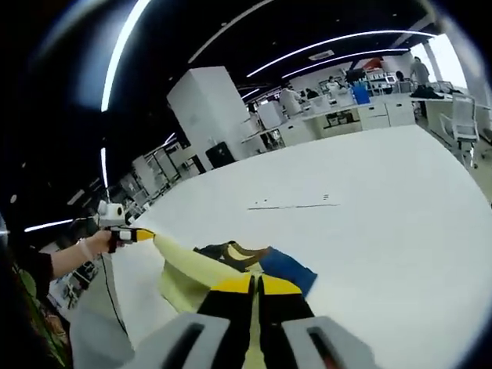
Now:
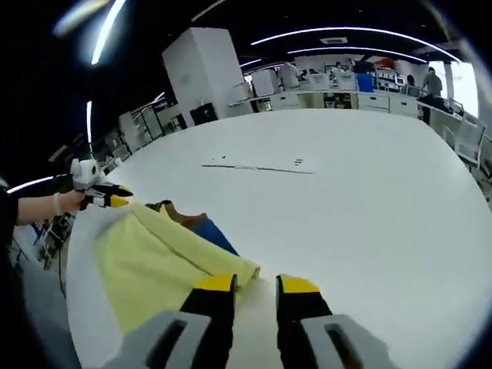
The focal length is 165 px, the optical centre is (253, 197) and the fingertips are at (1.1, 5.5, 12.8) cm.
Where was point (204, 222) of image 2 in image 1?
[273, 253]
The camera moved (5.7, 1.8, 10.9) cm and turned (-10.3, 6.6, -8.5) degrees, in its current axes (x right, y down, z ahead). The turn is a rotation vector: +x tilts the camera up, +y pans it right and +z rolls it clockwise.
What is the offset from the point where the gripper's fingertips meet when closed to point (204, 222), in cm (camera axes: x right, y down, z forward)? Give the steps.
In image 1: (273, 253)
Lens distortion: small
Corrected for the turn = (273, 253) rotated by (10.3, -6.6, 8.5) degrees = (248, 222)
Disparity in x = 248 − 204 = 44 px
Pixels from centre = 248 − 253 = -5 px
Depth = (focal length × move right − pixels from centre × move ahead) ÷ disparity = (165 × 5.7 − (-5) × 10.9) ÷ 44 = (940.5 − (-54.5)) ÷ 44 = 995 ÷ 44 = 22.6 cm
Right of the camera ≈ -6.9 cm
Down from the camera ≈ 3.7 cm
From the fingertips = (right, down, depth) − fingertips = (-6.9, 3.7, 22.6) − (1.1, 5.5, 12.8) = (-8.0, -1.8, 9.8) cm
Between the fingers? no
